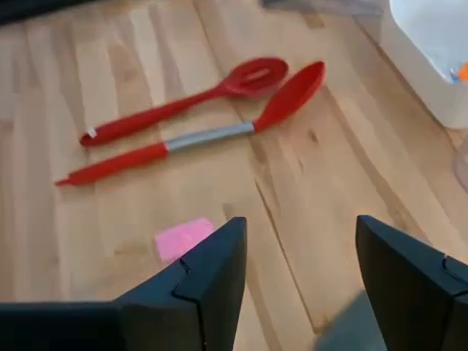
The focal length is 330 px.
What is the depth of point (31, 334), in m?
0.03
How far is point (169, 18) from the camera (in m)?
0.50
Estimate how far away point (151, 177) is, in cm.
38.1
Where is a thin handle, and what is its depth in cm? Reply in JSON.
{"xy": [115, 129], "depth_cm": 40.0}
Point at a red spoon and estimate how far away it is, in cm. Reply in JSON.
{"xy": [259, 75], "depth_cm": 42.8}
